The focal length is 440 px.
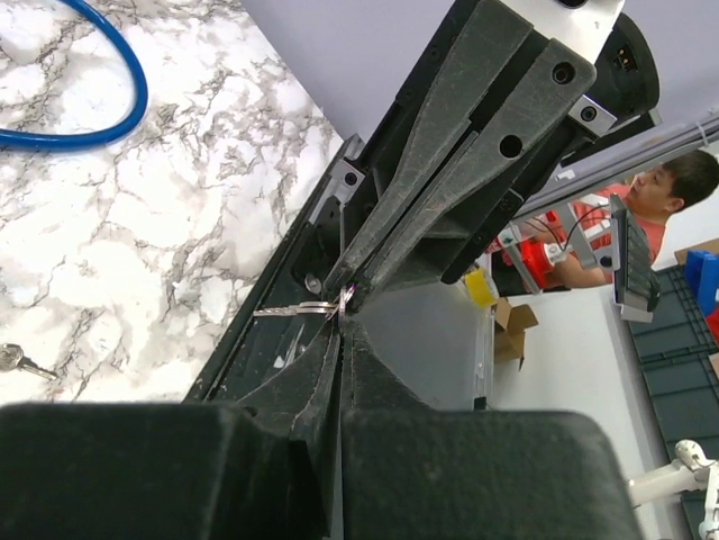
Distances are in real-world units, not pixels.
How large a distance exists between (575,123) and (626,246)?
576 millimetres

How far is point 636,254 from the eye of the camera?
2.370ft

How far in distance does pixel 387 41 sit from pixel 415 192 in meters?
0.711

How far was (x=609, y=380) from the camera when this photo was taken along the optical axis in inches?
96.14

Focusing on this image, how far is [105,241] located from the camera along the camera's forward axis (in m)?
0.404

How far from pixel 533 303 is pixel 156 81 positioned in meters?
3.030

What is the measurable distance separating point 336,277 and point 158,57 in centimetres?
54.4

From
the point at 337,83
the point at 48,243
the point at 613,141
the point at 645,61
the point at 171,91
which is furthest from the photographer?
the point at 337,83

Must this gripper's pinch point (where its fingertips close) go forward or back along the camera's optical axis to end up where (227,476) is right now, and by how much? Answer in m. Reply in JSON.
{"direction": "back", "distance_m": 0.112}

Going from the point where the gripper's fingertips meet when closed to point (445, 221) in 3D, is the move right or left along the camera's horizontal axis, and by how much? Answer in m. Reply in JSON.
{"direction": "right", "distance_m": 0.040}

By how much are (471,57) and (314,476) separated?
150mm

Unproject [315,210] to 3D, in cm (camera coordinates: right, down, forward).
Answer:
(-7.3, -10.0, 68.2)

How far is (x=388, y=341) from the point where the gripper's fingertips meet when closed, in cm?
58.0

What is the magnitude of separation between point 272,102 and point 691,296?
258.1 centimetres

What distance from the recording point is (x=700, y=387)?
2.076 metres

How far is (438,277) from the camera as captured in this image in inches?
7.61

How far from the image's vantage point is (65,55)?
17.21 inches

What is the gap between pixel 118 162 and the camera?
0.442 meters

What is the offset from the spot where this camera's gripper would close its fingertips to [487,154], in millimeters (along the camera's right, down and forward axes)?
(49, -60, 2)

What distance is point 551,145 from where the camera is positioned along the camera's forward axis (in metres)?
0.187

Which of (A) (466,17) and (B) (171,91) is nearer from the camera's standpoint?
(A) (466,17)

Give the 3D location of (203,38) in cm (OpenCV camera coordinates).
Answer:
(-22.4, -33.4, 61.6)

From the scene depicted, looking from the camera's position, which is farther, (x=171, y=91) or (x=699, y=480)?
(x=699, y=480)

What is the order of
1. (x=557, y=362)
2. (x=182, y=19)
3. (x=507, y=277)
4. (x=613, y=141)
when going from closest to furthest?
1. (x=613, y=141)
2. (x=182, y=19)
3. (x=507, y=277)
4. (x=557, y=362)

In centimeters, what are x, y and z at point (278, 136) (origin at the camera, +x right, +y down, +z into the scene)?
(-13.0, -21.4, 67.7)

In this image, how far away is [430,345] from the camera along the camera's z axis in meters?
0.831

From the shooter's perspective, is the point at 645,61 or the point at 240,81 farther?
the point at 240,81
